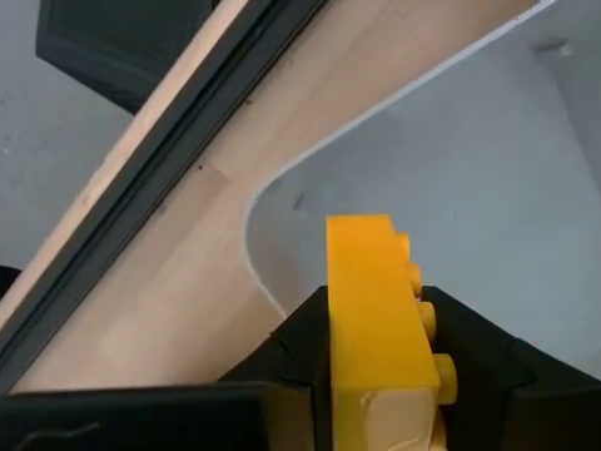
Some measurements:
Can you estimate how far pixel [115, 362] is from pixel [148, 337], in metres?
0.027 m.
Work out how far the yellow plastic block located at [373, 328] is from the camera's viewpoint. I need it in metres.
0.081 m.
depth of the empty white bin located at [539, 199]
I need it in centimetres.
18.4 cm.
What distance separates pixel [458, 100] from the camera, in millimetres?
171 mm.
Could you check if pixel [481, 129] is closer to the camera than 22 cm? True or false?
True.
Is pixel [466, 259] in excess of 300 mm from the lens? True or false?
False.
